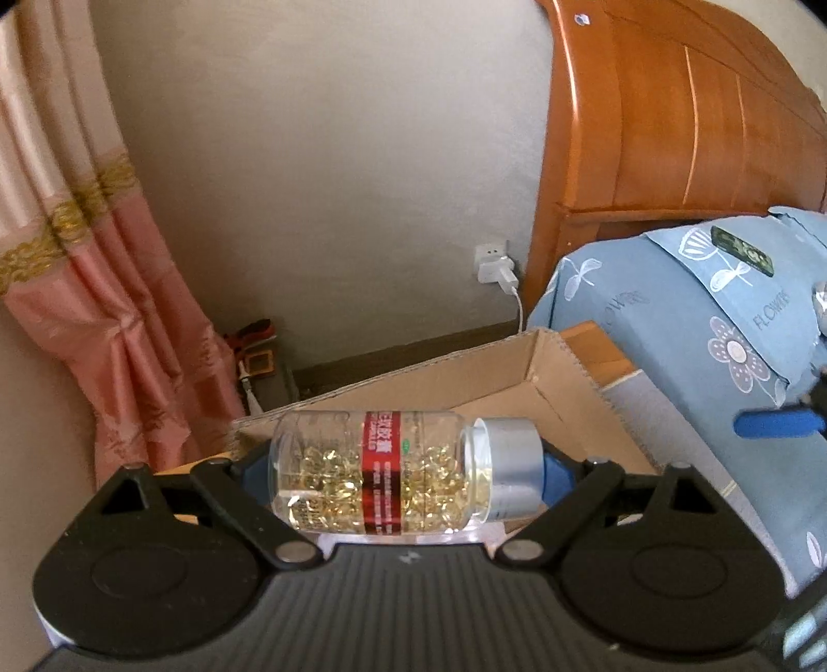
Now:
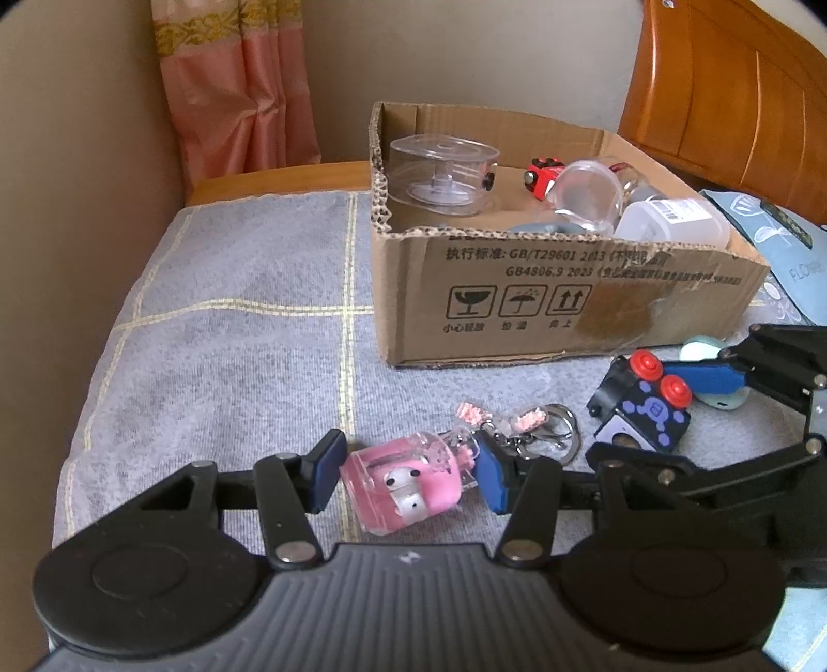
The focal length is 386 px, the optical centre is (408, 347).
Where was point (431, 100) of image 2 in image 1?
[319, 208]
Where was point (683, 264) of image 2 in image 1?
out of view
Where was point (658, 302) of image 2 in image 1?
out of view
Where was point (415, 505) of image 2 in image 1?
out of view
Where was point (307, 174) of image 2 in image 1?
hidden
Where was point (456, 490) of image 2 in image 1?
out of view
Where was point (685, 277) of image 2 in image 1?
out of view
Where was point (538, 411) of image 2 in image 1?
out of view
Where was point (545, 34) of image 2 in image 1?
[436, 92]
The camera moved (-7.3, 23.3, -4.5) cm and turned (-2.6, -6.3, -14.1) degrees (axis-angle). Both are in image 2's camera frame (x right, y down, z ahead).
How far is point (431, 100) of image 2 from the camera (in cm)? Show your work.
Same point in image 1: (319, 208)
Lens distortion: too large to triangulate
Depth by eye ≈ 73.5 cm
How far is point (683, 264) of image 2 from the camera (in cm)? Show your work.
Same point in image 1: out of view, so can't triangulate
Depth by eye ≈ 15.3 cm
